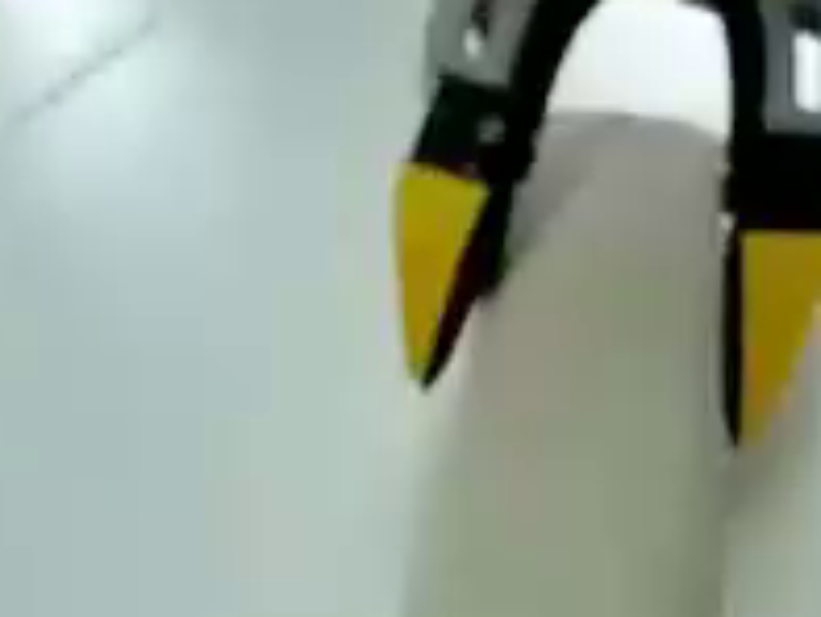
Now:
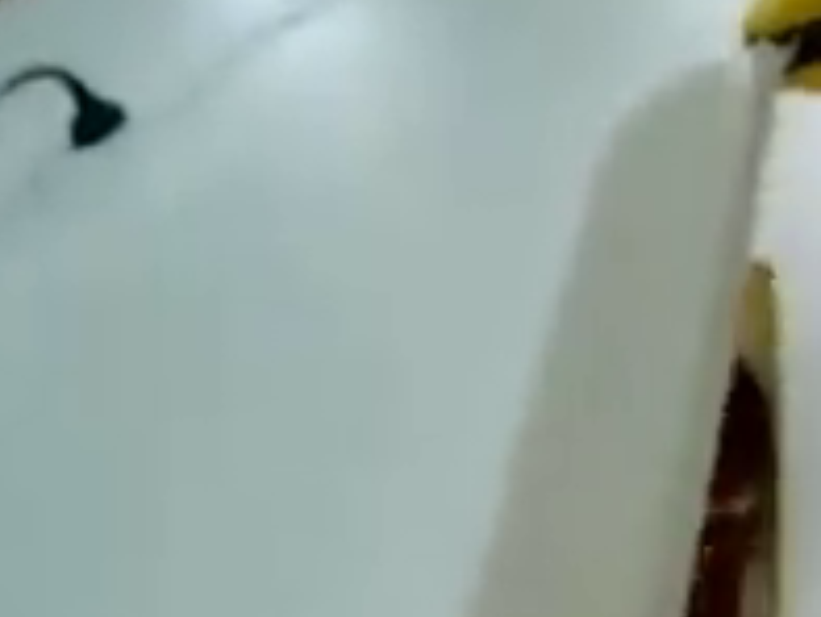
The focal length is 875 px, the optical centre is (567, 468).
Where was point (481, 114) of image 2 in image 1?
[315, 109]
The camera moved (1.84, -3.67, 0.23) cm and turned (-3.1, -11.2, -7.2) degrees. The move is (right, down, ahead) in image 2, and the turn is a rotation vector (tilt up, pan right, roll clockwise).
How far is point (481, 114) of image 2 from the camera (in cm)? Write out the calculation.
In image 1: (315, 109)
Lens distortion: too large to triangulate
Estimated depth ≈ 38.7 cm
